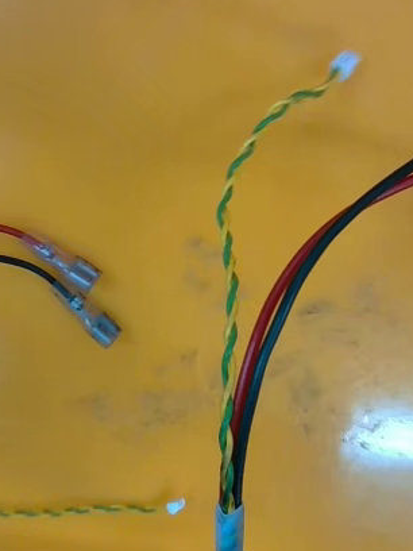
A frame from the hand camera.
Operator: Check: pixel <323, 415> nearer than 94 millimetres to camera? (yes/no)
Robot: No
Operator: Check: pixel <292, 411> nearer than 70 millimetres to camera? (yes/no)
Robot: No
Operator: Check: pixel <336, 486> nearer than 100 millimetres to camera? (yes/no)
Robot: No
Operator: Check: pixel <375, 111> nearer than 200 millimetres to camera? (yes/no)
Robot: Yes
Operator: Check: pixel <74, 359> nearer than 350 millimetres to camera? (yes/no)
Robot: Yes
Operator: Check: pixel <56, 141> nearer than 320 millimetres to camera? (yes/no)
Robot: Yes
